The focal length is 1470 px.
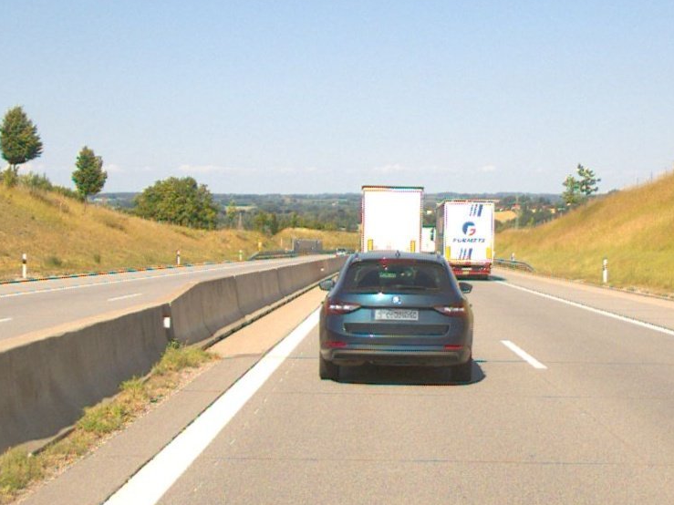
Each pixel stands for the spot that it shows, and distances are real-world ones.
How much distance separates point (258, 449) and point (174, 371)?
6.92m

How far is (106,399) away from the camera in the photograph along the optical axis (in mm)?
13797

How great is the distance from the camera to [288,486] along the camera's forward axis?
9.59 m

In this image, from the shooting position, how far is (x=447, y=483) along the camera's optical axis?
9553 millimetres

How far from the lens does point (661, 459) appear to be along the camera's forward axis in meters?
10.8

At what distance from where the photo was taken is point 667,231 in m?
74.0

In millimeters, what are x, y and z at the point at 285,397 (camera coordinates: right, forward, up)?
(-527, 15027, -1411)

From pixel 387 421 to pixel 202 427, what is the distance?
167 centimetres

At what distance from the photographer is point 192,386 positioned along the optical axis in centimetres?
1614

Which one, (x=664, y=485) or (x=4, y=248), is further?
(x=4, y=248)

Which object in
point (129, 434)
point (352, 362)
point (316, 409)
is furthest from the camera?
point (352, 362)

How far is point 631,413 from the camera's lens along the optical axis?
546 inches

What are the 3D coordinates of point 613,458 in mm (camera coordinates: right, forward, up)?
(2042, 10805, -1457)

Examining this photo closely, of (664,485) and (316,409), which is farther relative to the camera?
(316,409)

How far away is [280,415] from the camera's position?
13547mm

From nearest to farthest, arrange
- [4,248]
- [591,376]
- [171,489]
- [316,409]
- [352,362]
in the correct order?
[171,489]
[316,409]
[352,362]
[591,376]
[4,248]

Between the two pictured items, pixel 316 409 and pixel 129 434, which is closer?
pixel 129 434

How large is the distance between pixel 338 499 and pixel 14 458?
2308 millimetres

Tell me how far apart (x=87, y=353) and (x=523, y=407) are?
422cm

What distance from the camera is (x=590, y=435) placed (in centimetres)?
1218

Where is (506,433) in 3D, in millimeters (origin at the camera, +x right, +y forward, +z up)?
(1427, 12328, -1453)

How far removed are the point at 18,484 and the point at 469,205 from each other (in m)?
66.0

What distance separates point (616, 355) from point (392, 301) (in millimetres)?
7671
